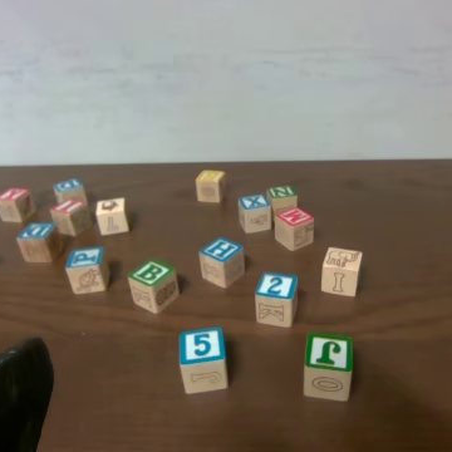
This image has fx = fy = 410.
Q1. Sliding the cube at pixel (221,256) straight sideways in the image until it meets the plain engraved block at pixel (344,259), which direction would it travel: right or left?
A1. right

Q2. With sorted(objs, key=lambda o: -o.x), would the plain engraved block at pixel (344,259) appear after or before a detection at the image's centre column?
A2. before

